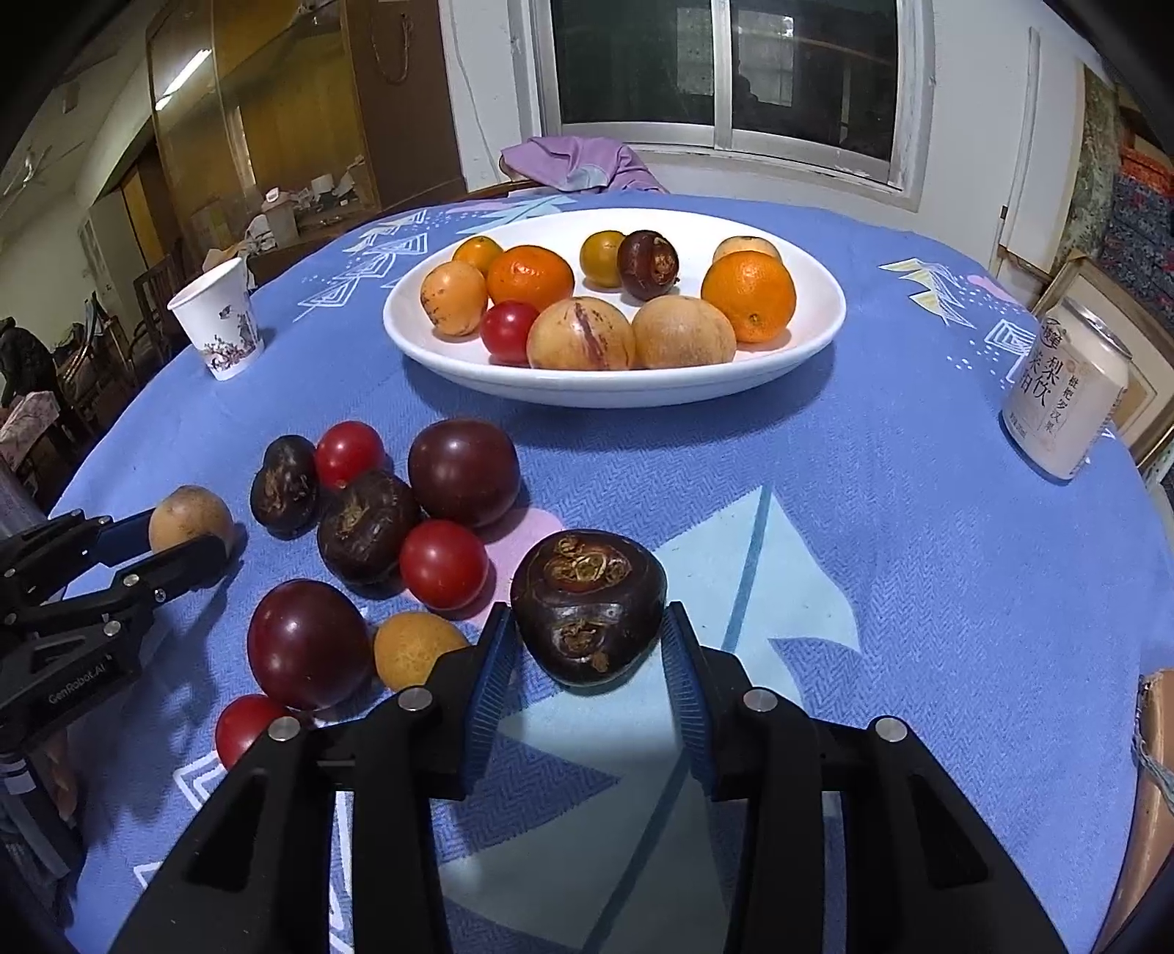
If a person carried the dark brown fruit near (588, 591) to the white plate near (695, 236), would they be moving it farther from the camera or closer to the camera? farther
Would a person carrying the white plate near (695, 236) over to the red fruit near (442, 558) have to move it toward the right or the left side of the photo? left
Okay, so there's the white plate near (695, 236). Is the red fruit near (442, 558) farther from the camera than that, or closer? closer
